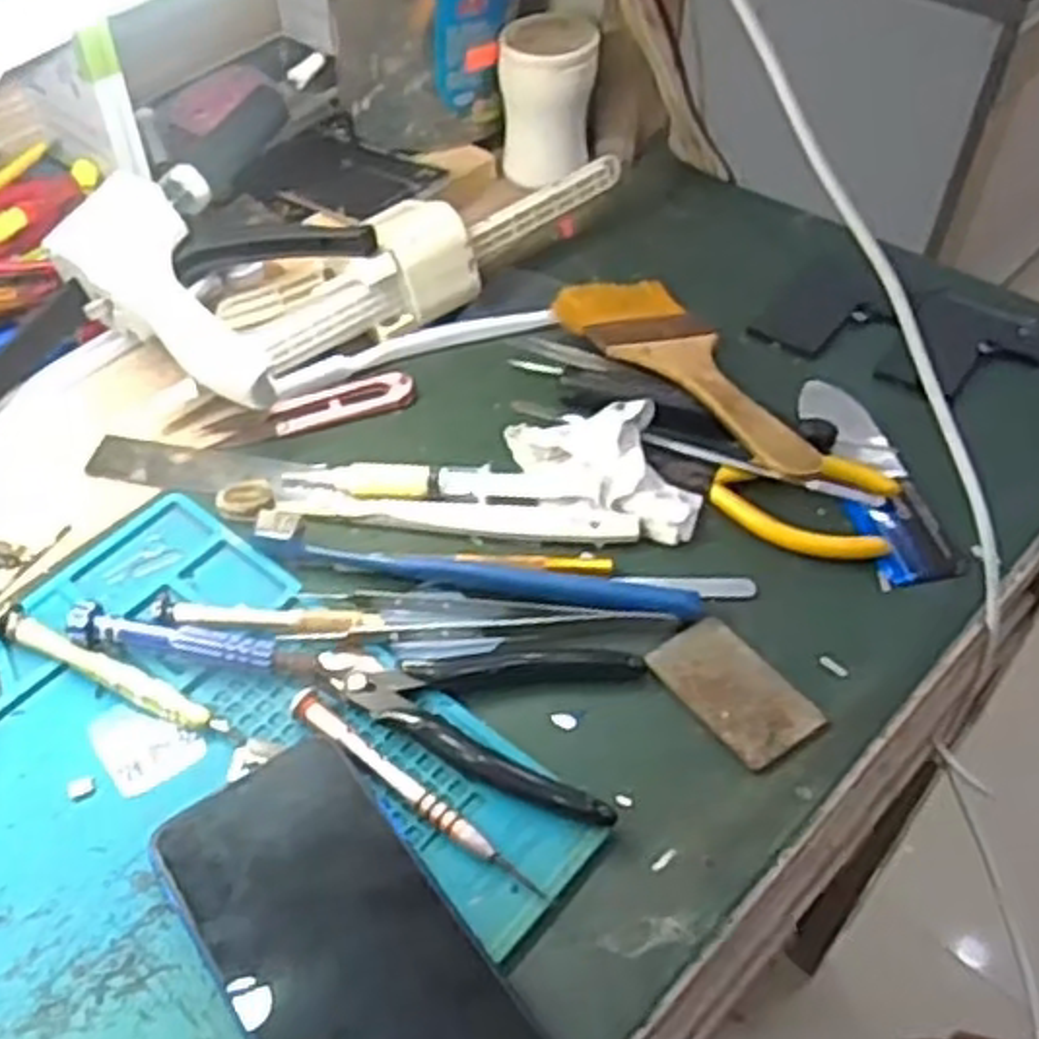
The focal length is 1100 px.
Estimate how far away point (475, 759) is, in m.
0.411
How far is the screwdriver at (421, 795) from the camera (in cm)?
39.3
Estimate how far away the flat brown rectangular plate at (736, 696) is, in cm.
41.5
